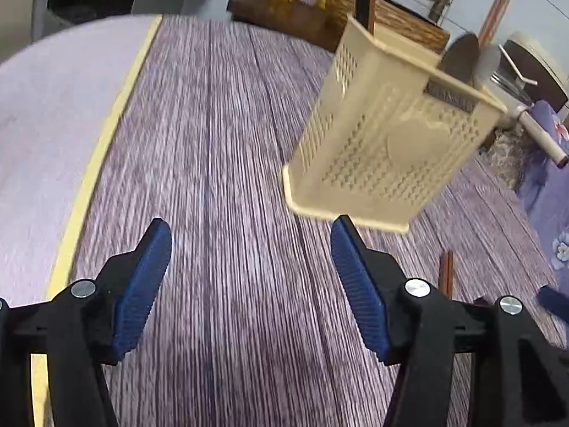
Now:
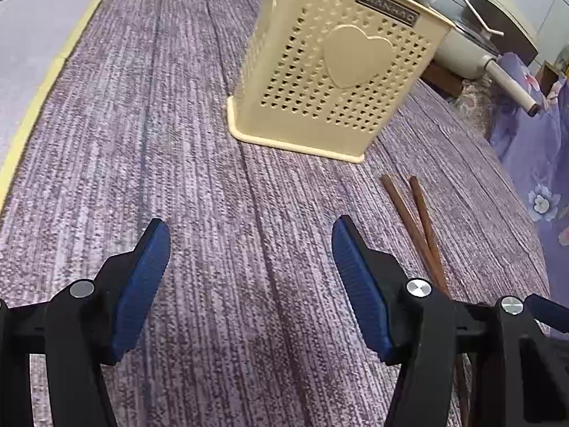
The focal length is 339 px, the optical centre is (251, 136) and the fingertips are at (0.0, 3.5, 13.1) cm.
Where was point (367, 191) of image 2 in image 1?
[410, 262]
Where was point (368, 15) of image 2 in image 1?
[432, 105]
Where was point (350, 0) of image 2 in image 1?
[417, 91]
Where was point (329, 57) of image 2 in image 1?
[391, 142]
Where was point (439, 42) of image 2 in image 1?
[491, 128]
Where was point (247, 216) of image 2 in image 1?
[305, 294]
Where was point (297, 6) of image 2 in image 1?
[367, 96]
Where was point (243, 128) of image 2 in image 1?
[300, 201]
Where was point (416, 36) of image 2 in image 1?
[472, 121]
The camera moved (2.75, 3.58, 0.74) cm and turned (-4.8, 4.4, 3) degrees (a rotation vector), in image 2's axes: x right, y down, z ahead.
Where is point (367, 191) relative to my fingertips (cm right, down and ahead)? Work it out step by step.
Same point in image 1: (410, 262)
Lens distortion: too large to triangulate
Depth by eye ≈ 27.1 cm
Right of the camera ≈ 9.8 cm
Down from the camera ≈ 4.7 cm
From the fingertips = (right, down, depth) - fingertips = (9.8, 4.7, 27.1) - (0.0, 3.5, 13.1) = (9.8, 1.2, 14.0) cm
Is that point where the fingertips would close? no
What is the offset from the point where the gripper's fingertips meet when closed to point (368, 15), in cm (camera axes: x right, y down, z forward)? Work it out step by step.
Same point in image 1: (432, 105)
Lens distortion: too large to triangulate
Depth by eye ≈ 20.8 cm
Right of the camera ≈ 7.9 cm
Down from the camera ≈ -8.1 cm
From the fingertips = (right, down, depth) - fingertips = (7.9, -8.1, 20.8) - (0.0, 3.5, 13.1) = (7.9, -11.6, 7.7) cm
Is that point where the fingertips would close? no
